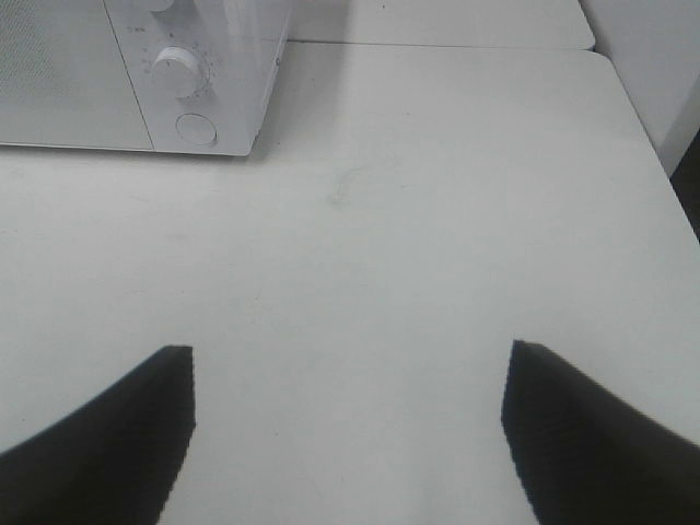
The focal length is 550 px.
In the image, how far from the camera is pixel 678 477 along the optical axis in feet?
0.227

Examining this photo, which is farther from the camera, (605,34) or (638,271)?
(605,34)

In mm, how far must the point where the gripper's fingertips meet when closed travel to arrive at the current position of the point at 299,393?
273

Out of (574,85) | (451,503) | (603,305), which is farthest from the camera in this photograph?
(574,85)

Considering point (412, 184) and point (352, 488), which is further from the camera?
point (412, 184)

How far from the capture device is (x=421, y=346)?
40.5 cm

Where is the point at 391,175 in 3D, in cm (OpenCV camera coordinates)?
(4.0, -6.4, 53.2)

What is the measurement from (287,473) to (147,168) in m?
0.329

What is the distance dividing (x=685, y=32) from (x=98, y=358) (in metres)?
0.582

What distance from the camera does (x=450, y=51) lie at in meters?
0.685

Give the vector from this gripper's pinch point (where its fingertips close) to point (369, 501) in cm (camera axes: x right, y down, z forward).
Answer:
(1.1, 12.6, 21.3)

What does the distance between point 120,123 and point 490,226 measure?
13.73 inches

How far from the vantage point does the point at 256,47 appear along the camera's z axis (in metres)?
0.518

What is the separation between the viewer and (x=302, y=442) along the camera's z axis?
35.7 centimetres

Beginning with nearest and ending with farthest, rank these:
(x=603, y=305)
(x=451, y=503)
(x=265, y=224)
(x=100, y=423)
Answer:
(x=100, y=423) → (x=451, y=503) → (x=603, y=305) → (x=265, y=224)

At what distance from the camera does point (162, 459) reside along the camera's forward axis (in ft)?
0.331

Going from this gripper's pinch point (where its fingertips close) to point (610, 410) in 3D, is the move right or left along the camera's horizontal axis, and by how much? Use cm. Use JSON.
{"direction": "right", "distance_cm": 4.2}

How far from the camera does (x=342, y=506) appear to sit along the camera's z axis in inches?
13.05

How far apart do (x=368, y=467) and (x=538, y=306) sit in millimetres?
184

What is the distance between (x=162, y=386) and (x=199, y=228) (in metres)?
0.399

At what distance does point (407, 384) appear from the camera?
385 mm

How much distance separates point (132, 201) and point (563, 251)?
1.270ft

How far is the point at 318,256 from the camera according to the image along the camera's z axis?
46.2cm

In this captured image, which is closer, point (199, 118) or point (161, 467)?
point (161, 467)

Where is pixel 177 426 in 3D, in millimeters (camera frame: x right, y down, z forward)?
(-34, 36, 108)

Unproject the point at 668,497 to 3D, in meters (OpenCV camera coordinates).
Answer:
(0.038, 0.030, 0.066)

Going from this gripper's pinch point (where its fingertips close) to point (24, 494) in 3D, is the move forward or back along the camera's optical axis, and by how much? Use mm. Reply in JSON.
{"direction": "back", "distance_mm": 56}
